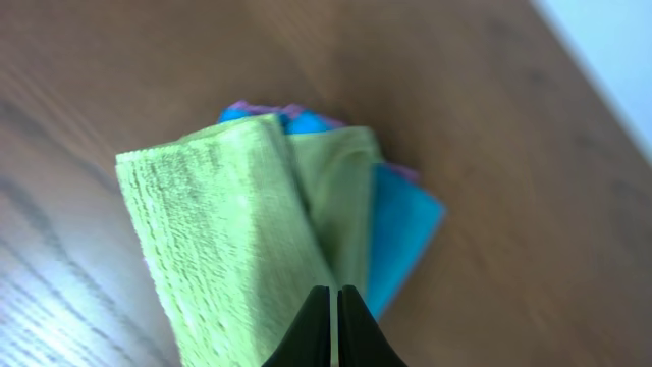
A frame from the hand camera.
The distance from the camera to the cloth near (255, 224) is 17.5 centimeters.
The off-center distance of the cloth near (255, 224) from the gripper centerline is 3.8 centimeters to the left.
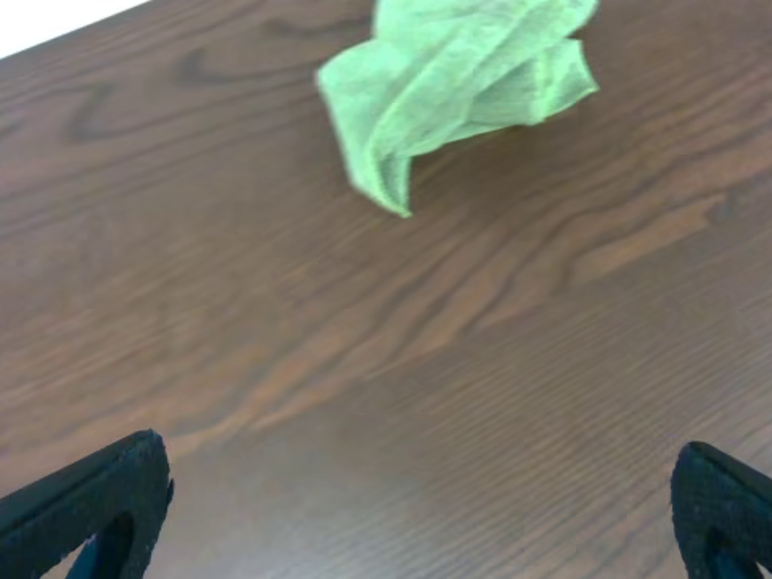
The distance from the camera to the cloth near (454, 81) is 32.6 centimeters.
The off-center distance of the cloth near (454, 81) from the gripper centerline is 2.2 centimeters to the right.
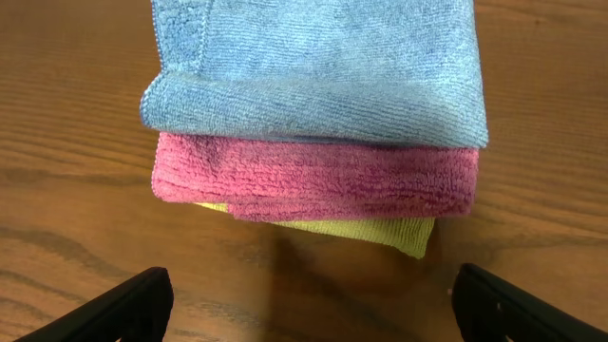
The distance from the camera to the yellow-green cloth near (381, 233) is 16.6 centimeters.
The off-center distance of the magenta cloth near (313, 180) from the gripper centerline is 0.4 centimeters to the right.
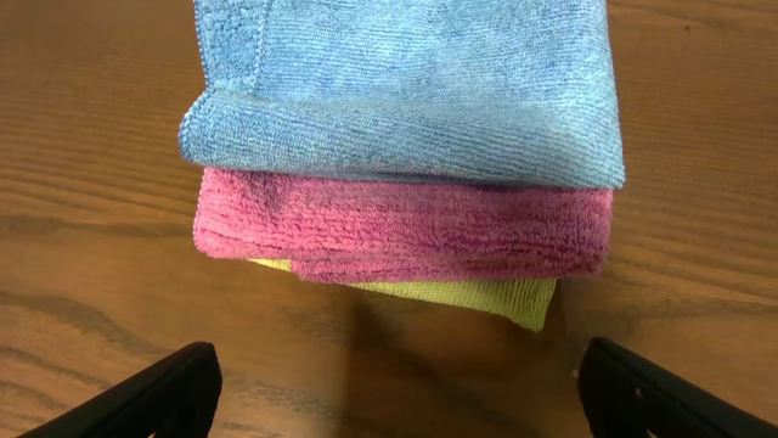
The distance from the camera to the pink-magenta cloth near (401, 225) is 14.3 centimeters.
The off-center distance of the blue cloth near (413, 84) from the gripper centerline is 0.8 centimeters to the right.
